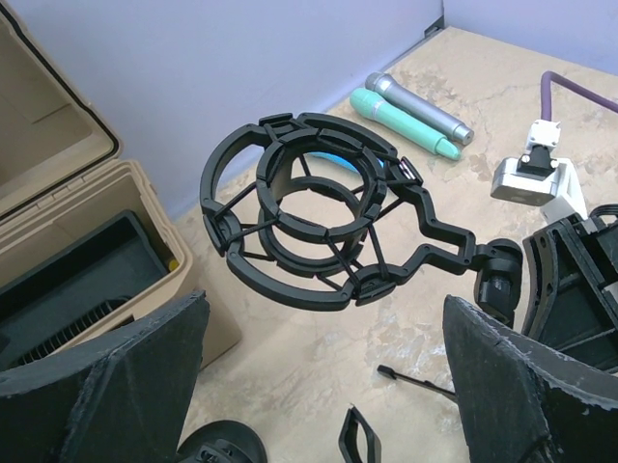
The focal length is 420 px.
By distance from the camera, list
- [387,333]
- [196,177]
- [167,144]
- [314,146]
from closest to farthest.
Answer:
[314,146], [387,333], [167,144], [196,177]

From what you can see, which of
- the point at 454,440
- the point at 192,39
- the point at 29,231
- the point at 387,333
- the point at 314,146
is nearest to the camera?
the point at 314,146

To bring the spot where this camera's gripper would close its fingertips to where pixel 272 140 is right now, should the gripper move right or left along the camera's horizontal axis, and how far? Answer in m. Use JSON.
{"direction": "left", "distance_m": 0.021}

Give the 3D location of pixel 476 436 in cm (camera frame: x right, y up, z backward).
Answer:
(4.4, -5.4, -10.5)

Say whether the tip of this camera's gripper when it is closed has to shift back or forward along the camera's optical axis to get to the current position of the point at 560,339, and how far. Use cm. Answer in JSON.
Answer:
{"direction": "forward", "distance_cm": 9.5}

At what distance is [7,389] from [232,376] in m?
0.468

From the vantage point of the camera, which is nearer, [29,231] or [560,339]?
[560,339]

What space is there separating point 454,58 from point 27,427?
2.800 feet

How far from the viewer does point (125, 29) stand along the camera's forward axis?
547 mm

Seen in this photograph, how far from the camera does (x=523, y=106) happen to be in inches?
25.20

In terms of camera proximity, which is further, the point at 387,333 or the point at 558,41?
the point at 558,41

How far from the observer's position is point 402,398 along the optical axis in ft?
1.419

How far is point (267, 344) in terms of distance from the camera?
0.521 metres

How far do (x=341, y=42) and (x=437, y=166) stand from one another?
0.312 metres

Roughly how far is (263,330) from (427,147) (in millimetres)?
365

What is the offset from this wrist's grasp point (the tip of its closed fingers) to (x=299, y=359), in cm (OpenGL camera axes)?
(-1.6, -12.7, -34.9)

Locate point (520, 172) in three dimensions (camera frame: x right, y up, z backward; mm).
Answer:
(152, 43, -284)

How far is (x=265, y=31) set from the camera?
25.87 inches

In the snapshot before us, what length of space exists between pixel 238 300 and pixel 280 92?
37.6 centimetres

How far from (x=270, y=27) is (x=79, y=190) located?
371 millimetres

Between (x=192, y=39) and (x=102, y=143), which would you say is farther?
(x=192, y=39)

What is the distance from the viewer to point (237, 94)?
2.256 ft

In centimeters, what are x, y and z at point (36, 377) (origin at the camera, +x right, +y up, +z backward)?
(-4.8, -2.6, -7.8)

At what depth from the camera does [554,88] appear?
0.644 meters

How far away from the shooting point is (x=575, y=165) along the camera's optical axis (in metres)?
0.542

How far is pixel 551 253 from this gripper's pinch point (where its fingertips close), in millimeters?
183

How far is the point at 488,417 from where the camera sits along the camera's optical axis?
9.7cm
